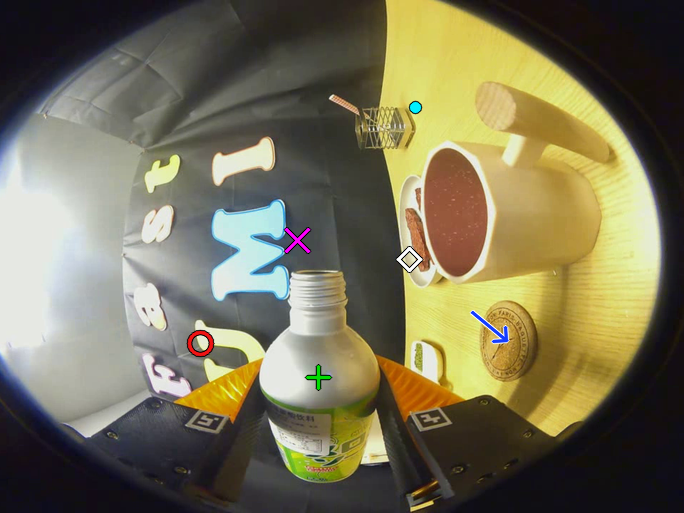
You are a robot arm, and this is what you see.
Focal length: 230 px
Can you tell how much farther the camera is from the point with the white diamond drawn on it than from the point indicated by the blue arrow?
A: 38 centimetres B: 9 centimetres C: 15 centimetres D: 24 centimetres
D: 24 centimetres
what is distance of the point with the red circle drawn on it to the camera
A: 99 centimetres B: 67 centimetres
B: 67 centimetres
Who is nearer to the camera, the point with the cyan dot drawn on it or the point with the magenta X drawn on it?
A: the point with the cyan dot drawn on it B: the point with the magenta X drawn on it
A: the point with the cyan dot drawn on it
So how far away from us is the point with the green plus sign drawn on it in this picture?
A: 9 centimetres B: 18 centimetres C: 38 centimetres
A: 9 centimetres
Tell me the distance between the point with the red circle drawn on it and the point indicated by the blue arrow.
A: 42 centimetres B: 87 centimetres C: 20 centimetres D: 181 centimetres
B: 87 centimetres
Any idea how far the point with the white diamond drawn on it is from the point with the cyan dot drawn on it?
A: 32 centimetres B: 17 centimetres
A: 32 centimetres
